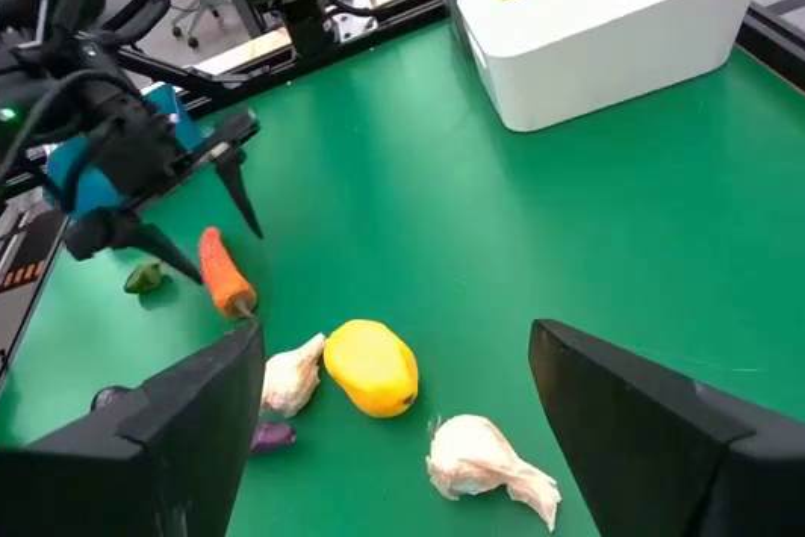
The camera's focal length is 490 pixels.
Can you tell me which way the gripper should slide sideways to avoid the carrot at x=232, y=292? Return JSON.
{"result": "right"}
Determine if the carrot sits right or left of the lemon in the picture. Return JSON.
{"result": "left"}
